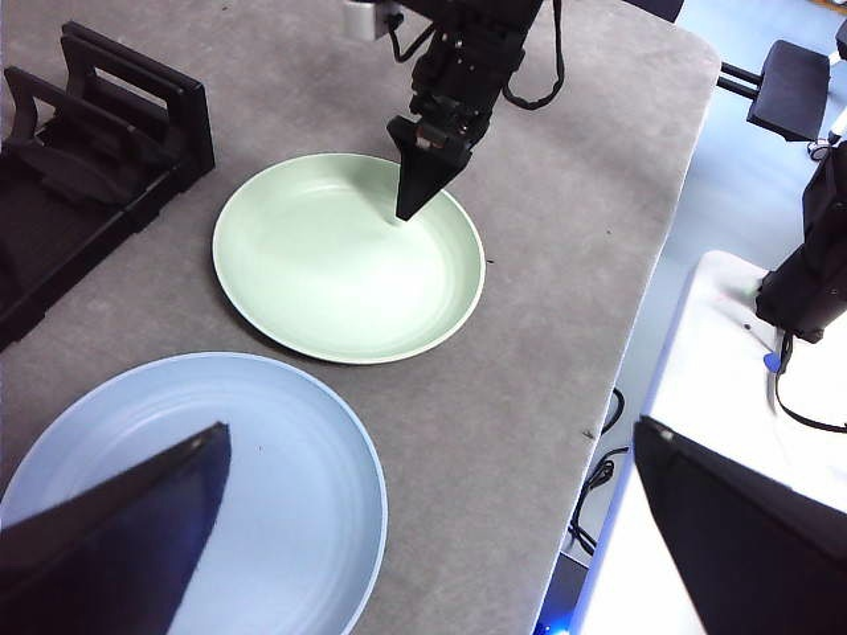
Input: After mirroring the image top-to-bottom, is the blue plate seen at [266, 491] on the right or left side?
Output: left
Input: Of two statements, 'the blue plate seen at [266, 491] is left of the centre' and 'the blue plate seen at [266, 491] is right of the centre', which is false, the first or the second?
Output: the second
